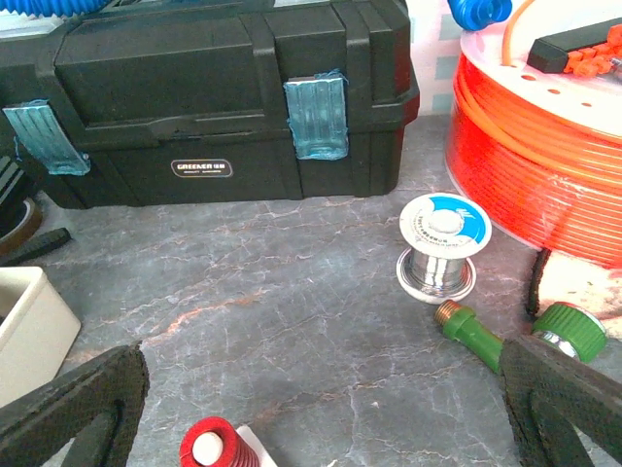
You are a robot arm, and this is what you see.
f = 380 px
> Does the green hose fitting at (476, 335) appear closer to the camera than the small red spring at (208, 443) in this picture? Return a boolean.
false
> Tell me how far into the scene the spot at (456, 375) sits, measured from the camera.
262 mm
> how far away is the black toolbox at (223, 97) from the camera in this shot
293 mm
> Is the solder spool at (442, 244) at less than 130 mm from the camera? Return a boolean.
false
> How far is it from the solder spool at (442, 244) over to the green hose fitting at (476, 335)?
66 mm
